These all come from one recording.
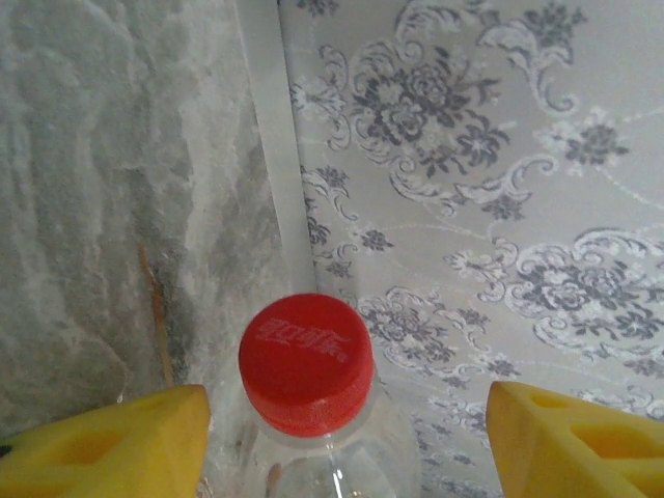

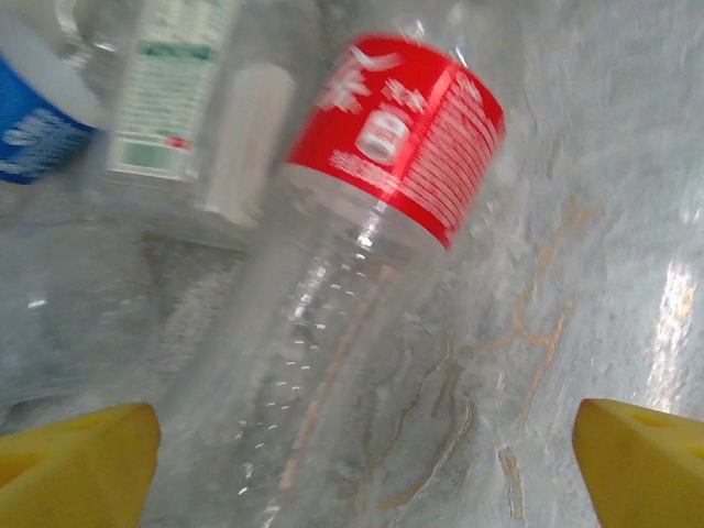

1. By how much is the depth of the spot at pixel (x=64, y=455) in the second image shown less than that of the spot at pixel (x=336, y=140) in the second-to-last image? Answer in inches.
3
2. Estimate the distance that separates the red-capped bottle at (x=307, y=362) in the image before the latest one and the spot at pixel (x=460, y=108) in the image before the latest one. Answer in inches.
3
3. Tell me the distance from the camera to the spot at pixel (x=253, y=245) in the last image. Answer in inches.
7
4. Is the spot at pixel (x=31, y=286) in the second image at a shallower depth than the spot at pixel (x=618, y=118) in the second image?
no
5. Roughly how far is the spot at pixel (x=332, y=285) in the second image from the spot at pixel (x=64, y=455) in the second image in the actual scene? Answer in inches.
5
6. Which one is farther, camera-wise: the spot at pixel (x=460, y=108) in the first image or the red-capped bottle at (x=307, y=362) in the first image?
spot at pixel (x=460, y=108) in the first image
